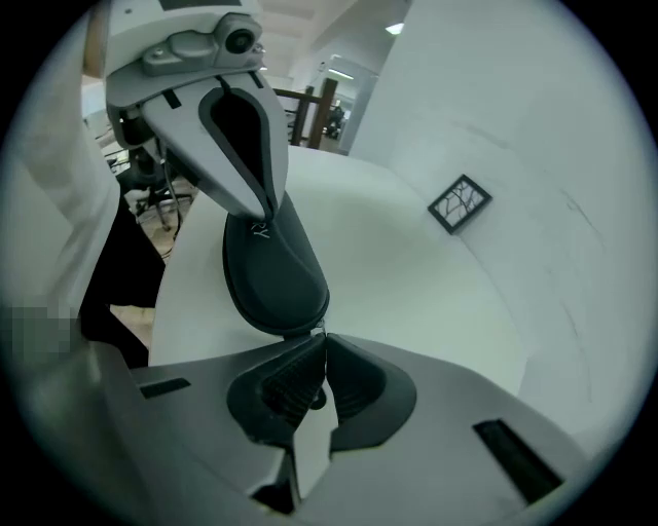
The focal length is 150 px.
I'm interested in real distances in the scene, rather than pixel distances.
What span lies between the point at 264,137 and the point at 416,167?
0.598m

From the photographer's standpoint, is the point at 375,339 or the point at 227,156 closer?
the point at 227,156

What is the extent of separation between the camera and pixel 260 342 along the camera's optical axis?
0.367ft

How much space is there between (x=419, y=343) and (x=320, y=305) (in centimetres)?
12.8

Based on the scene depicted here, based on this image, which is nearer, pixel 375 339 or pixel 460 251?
pixel 375 339

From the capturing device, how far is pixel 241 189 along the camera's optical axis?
0.083 m

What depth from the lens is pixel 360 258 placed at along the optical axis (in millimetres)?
205

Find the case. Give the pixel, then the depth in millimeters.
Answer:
(272, 271), 99 millimeters

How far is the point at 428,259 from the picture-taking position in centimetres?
25.3

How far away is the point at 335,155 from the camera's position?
49.4cm

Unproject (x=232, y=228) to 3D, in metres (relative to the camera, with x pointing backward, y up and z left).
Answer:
(-0.106, 0.024, 0.073)

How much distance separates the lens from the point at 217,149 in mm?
66

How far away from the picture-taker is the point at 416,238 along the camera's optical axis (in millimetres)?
285

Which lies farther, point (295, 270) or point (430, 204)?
point (430, 204)

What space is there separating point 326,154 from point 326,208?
0.344 m

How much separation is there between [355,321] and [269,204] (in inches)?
5.11

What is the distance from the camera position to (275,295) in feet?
0.324

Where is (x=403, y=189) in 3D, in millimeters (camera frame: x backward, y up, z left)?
(-466, 236, -251)
